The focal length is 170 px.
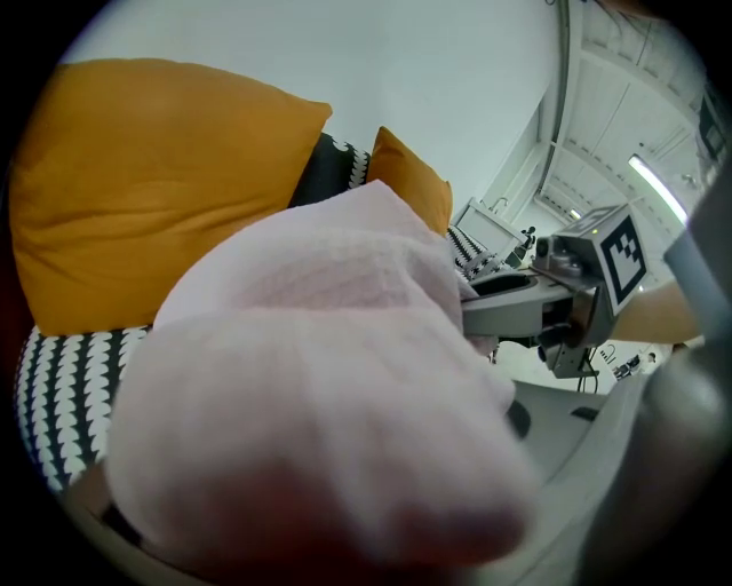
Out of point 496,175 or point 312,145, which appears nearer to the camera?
point 312,145

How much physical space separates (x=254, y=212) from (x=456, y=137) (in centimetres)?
79.4

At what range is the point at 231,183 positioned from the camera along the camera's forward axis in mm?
142

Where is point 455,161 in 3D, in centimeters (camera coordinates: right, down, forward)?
(37.4, -57.2, 62.2)

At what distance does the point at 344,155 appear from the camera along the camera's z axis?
0.34 metres

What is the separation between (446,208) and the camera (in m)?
0.50

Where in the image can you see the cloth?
(320,412)

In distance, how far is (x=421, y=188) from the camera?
1.263 feet

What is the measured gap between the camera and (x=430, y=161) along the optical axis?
1.850 ft

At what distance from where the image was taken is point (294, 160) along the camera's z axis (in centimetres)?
19.2

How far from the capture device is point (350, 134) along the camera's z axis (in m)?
0.36

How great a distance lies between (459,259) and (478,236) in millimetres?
447

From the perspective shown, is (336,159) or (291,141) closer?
(291,141)

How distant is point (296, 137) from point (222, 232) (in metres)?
0.15

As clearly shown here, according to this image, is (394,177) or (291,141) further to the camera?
(394,177)

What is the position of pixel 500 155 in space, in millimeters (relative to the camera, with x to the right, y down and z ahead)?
(772, -813, 733)

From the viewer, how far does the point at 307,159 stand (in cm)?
21.8

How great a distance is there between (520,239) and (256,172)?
4.465 feet
